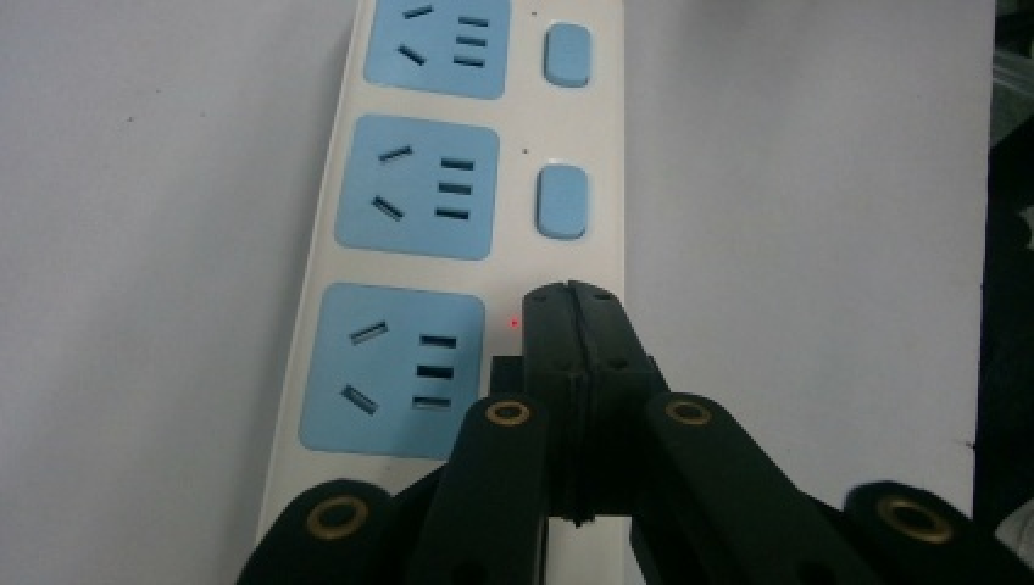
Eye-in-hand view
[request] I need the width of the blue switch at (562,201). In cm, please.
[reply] 1.2
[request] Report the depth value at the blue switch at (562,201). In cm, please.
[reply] 12.3
